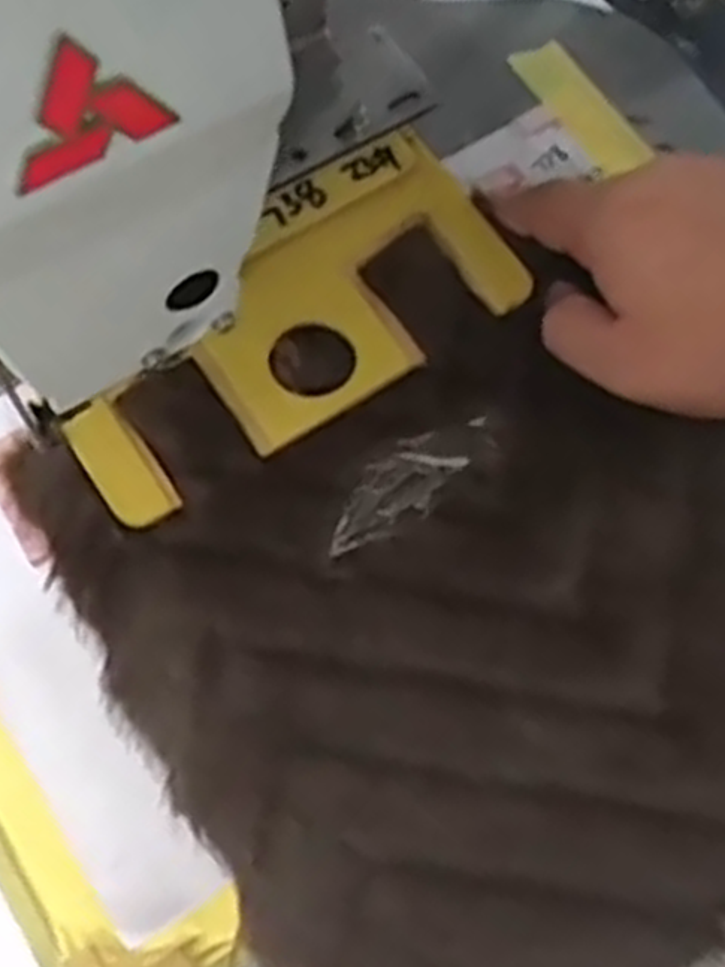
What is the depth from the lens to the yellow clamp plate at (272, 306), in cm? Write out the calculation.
Edge pixels: (70, 448), (473, 202)
Real size across the view: about 18.0 cm
Size in pixels = sqrt((473 - 70)^2 + (448 - 202)^2) = 472 px
Focal length: about 1160 px
Distance = focal length * real size / size in pixels = 1160 * 18.0 / 472 = 44.2 cm
